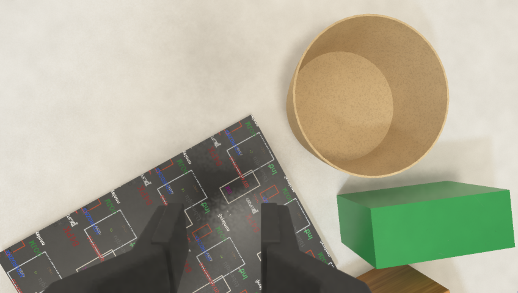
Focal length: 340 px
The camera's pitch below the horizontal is 83°.
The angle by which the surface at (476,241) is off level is 0°.
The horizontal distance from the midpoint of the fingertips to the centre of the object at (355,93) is 13.7 cm.
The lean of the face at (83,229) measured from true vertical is 90°.
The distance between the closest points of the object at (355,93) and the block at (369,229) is 2.2 cm.
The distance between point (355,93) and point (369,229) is 13.3 cm.
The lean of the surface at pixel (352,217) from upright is 0°.
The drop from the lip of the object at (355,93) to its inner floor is 6.6 cm.
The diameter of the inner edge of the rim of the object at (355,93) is 12.2 cm.
